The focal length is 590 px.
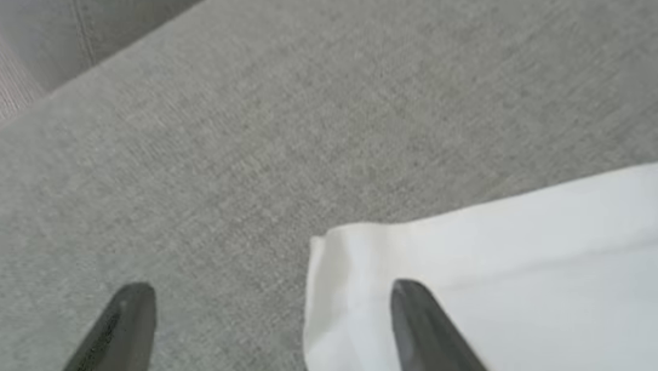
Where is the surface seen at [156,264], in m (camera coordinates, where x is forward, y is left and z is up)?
(0.139, 0.042, -0.019)

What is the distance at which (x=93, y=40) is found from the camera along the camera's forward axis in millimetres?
307

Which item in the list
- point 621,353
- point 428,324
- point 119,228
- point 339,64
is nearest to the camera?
point 428,324

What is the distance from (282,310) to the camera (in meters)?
0.132

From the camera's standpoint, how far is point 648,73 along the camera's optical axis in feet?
0.523

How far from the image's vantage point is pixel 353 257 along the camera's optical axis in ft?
0.451

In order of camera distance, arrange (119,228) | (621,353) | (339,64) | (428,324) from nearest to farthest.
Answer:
(428,324) → (621,353) → (119,228) → (339,64)

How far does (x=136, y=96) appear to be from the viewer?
169 mm

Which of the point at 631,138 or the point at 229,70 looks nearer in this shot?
the point at 631,138

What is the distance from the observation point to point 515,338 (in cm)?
12.8

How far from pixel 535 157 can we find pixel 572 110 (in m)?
0.017

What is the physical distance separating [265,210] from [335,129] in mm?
29

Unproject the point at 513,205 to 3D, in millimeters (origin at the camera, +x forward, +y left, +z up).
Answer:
(142, -42, -5)

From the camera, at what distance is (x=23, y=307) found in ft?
0.443

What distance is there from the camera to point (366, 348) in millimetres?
126

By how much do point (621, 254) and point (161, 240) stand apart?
0.344ft

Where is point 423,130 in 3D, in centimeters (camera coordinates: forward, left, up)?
(15.4, -2.3, 1.4)

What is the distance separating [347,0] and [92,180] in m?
0.089

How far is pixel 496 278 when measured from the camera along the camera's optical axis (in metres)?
0.134

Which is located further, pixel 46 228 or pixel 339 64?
pixel 339 64

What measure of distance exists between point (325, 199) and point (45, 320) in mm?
73

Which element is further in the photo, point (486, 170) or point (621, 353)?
point (486, 170)

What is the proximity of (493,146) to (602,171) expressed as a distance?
0.083 feet
